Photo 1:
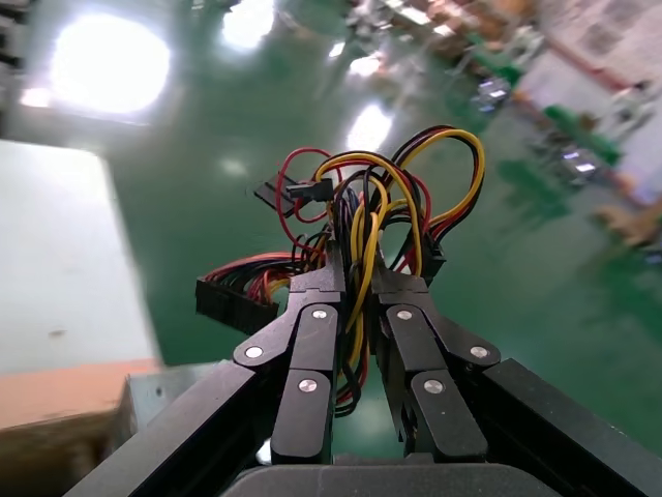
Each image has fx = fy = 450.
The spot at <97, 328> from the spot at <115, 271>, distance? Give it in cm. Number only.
13.4

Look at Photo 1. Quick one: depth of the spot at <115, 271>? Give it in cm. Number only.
83.6

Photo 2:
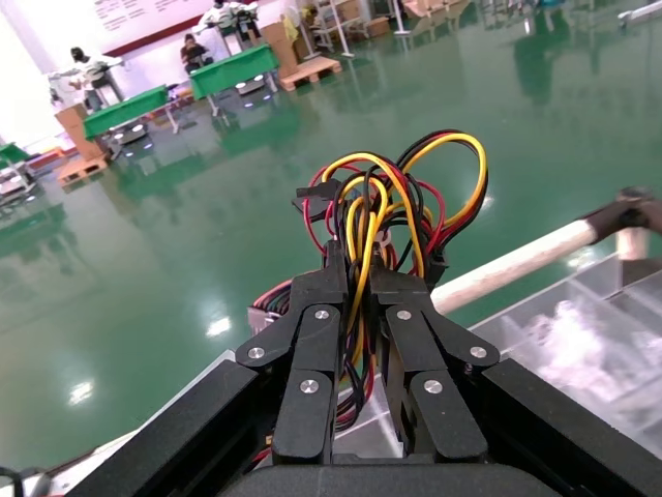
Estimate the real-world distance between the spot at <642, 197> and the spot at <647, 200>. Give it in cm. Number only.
0.5

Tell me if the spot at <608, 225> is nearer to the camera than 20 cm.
Nope

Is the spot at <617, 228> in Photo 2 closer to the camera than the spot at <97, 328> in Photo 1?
Yep

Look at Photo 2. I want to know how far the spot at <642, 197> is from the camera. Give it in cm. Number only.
46.6

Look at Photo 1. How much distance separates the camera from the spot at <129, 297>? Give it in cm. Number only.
81.0

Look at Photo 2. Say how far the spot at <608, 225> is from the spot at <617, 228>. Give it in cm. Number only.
1.4

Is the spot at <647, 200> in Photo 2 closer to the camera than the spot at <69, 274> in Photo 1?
Yep

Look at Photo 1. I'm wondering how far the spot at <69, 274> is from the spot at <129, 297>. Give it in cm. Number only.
10.8

